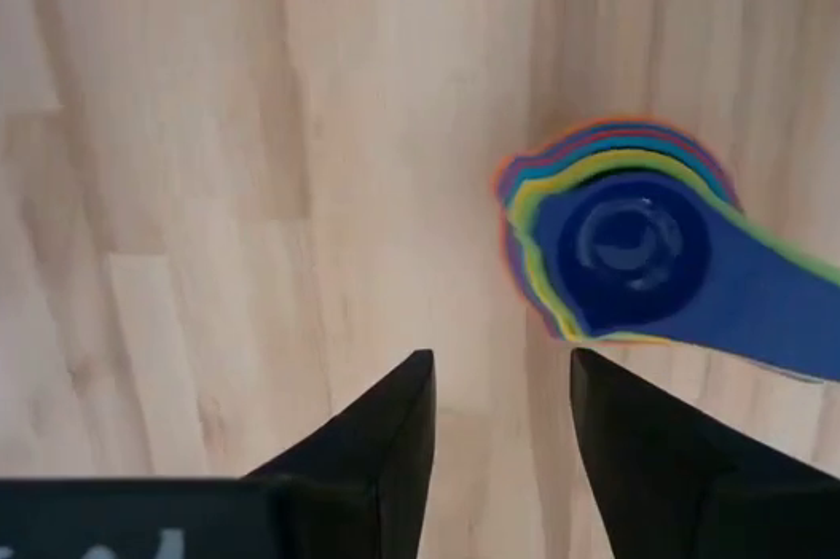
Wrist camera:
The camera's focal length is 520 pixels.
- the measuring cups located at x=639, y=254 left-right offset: 4.9 cm right.
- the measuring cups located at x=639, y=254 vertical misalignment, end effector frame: 0.3 cm up.
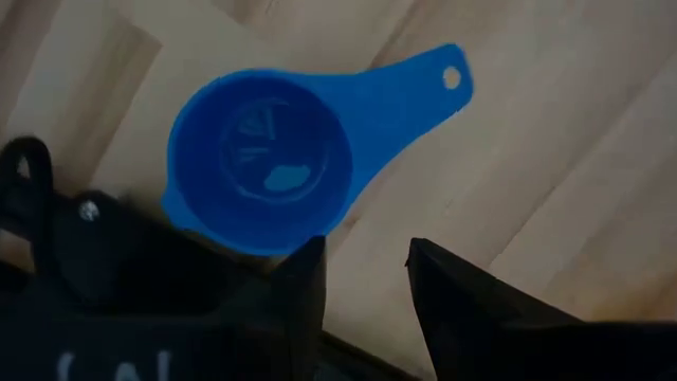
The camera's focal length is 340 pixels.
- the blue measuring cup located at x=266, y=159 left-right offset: 5.2 cm left.
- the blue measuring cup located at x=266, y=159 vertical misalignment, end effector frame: 0.8 cm up.
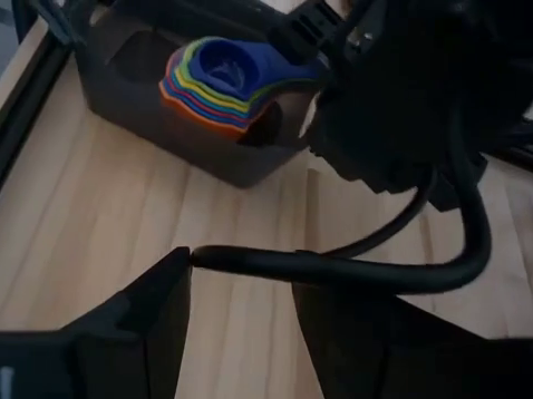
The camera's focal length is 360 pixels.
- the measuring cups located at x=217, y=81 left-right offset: 0.8 cm left.
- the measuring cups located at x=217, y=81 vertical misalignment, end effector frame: 5.0 cm up.
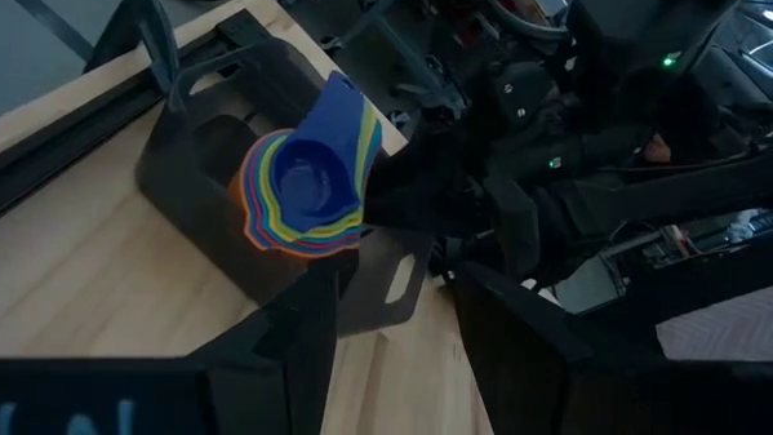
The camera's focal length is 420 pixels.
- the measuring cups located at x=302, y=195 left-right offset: 4.8 cm left.
